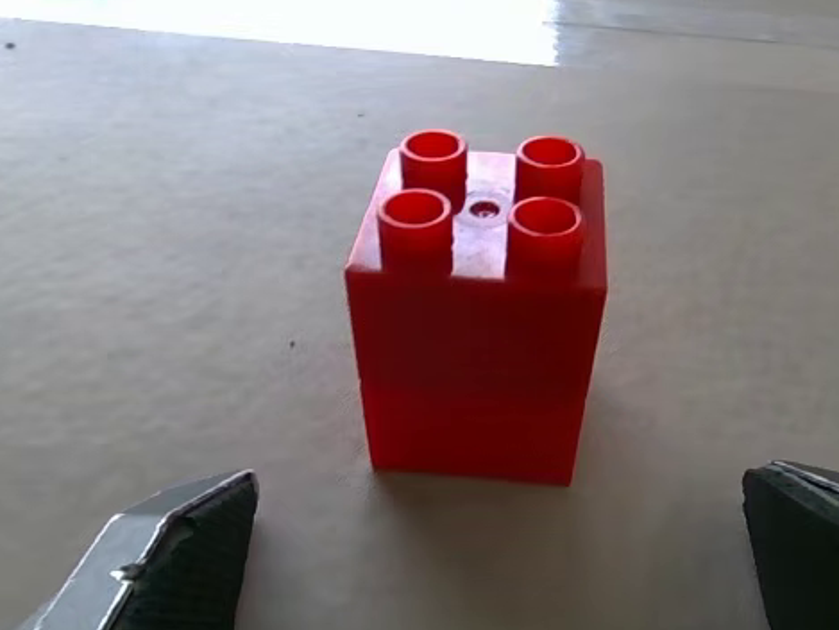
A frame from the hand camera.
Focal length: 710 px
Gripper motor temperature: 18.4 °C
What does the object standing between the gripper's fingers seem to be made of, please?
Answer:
Shiny plastic
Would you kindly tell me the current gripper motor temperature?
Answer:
The gripper motor temperature is 18.4 °C.
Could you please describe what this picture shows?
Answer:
A red block with four hollow round studs on top stands on a plain greyish surface, with the dark tips of a gripper visible at the lower left and right.
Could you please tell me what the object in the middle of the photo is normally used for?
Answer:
Building things in play
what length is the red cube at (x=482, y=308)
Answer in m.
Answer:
0.047 meters
